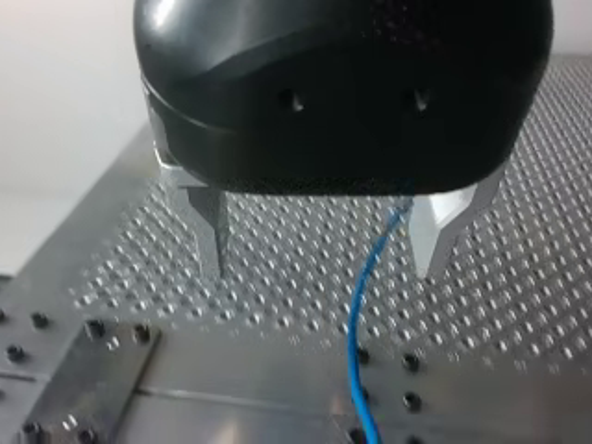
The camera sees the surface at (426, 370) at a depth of 34.3 centimeters.
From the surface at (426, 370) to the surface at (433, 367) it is 0.6 centimeters.
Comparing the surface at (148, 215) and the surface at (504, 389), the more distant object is the surface at (148, 215).
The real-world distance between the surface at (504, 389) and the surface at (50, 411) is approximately 25.9 centimeters.
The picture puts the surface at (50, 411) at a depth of 30.5 centimeters.
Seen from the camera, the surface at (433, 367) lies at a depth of 34.6 centimeters.
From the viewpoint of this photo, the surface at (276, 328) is 37.0 centimeters away.
